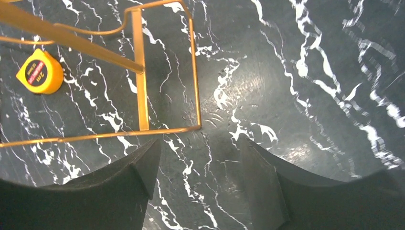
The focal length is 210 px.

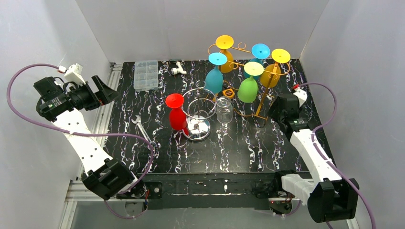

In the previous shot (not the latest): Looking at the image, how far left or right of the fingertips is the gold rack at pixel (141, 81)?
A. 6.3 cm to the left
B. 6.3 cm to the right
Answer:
A. 6.3 cm to the left
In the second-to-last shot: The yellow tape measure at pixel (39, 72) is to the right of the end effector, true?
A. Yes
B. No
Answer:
B. No
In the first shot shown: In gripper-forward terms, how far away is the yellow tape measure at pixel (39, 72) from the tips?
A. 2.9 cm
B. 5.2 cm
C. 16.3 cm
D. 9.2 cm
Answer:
C. 16.3 cm
